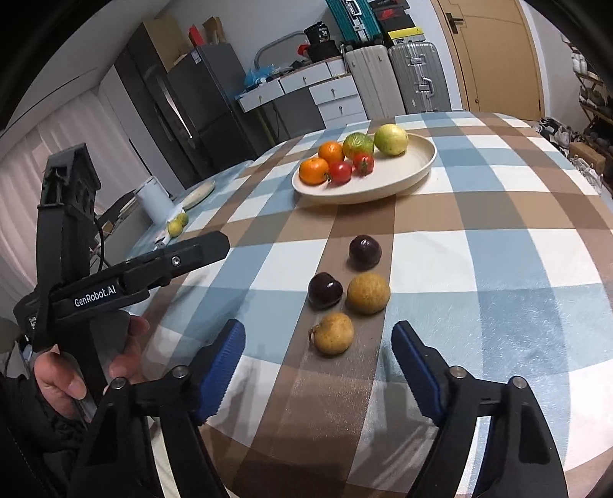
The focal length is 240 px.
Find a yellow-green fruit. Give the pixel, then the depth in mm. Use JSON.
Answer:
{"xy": [391, 139], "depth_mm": 279}

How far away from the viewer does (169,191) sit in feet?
9.02

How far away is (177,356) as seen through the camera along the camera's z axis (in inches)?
7.63

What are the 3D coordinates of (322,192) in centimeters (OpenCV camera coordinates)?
(0.7, -9.5, 29.9)

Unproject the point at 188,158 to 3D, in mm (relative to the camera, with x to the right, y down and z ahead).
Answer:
(-1510, -1247, 2247)

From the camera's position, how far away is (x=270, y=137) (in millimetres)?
2014

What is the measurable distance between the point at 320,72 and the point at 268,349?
186.6 centimetres

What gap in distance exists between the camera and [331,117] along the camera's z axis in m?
1.57

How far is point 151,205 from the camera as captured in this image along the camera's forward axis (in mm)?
908

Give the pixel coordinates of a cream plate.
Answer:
(402, 172)

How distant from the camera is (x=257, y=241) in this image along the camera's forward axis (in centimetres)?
28.0

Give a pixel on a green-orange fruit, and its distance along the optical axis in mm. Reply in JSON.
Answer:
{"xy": [357, 144], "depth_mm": 291}

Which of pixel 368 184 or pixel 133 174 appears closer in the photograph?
pixel 368 184

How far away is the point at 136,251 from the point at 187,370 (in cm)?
113.0

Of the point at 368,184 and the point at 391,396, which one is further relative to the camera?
the point at 368,184

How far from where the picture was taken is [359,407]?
11.6 centimetres

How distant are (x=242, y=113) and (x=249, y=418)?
7.455 feet

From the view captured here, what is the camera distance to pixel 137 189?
859 millimetres

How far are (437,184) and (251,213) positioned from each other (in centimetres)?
26.3

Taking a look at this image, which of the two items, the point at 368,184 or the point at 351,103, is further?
the point at 351,103
